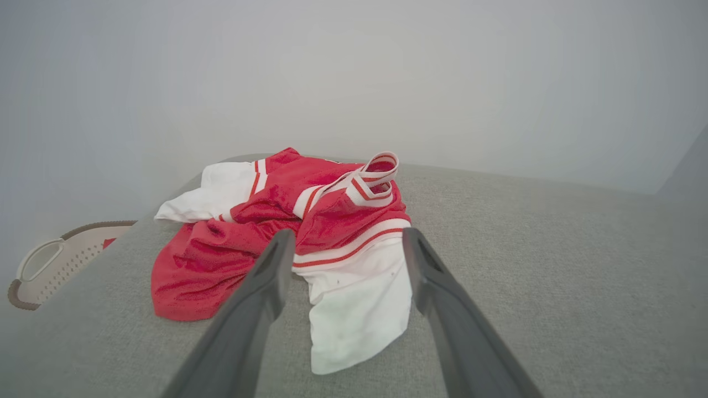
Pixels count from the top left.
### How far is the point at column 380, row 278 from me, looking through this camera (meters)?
Estimated at 0.202m.

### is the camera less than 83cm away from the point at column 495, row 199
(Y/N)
Y

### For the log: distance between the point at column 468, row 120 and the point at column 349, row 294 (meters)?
0.539m

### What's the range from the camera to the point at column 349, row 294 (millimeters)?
It's about 189mm away.

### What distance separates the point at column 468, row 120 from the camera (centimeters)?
Depth: 58.9cm.

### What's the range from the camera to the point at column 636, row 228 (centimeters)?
I'd say 31.5cm.

